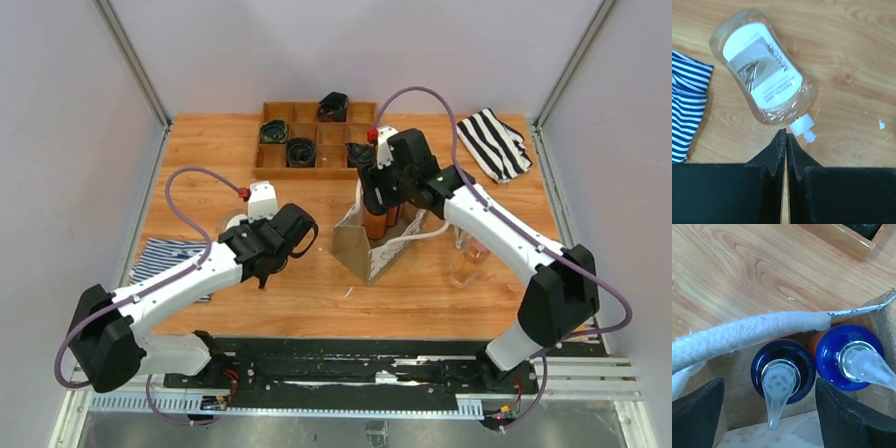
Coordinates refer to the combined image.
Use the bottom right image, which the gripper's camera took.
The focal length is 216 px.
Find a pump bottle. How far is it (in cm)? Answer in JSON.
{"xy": [782, 370], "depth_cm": 14.4}
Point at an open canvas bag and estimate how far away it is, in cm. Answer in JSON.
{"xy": [892, 342], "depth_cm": 14.9}
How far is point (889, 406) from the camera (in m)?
0.18
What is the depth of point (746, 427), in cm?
31.8
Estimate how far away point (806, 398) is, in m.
0.32
